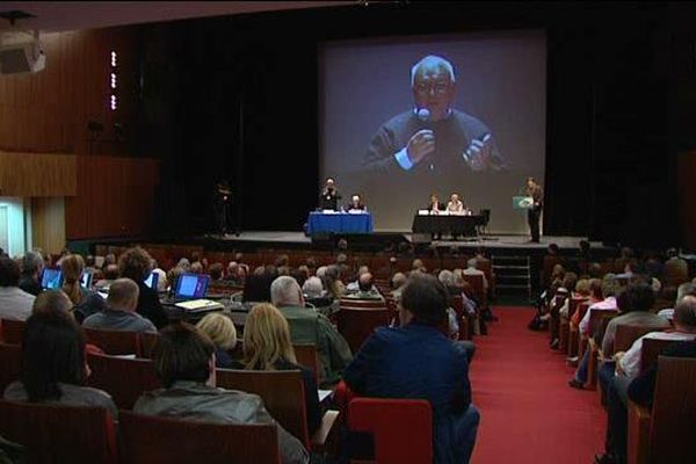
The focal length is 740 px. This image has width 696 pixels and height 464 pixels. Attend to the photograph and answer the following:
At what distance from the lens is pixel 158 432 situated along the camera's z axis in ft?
8.70

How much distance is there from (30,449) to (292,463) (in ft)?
3.35

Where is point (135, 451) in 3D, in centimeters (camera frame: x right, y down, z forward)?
(-78, 81, 272)

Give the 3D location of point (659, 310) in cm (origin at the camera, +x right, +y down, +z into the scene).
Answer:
(295, 74, 704)

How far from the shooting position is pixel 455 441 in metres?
3.61

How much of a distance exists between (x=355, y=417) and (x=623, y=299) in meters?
2.96

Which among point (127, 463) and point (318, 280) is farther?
point (318, 280)

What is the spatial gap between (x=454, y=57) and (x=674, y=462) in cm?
1528

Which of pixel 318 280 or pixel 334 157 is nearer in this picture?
pixel 318 280

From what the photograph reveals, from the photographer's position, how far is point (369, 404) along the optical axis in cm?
340

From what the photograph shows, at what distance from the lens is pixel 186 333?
2.85m

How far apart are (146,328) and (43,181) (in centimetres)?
1144

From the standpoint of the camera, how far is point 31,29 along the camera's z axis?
4879 millimetres

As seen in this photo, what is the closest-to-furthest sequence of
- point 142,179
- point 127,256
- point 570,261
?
point 127,256, point 570,261, point 142,179

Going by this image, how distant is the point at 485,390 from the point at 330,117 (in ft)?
43.3

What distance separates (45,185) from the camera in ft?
49.2

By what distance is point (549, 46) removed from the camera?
1773 cm

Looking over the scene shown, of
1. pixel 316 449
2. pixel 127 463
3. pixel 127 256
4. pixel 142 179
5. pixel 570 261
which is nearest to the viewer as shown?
pixel 127 463

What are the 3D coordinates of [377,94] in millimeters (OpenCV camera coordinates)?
(743, -3451, 18625)

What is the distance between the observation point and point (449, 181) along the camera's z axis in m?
18.2

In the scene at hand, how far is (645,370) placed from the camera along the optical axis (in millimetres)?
4051

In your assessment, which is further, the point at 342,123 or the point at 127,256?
the point at 342,123

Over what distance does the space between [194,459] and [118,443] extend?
0.35 meters
